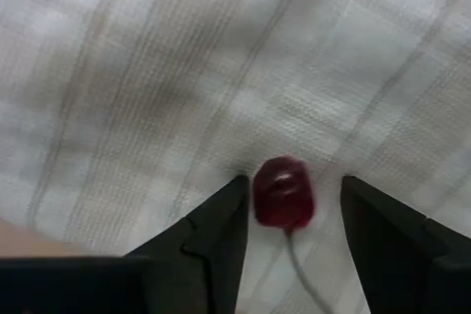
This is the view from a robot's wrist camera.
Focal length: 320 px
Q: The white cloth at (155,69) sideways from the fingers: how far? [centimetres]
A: It comes to 4.1cm left.
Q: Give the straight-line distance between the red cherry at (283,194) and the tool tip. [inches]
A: Approximately 0.6in.
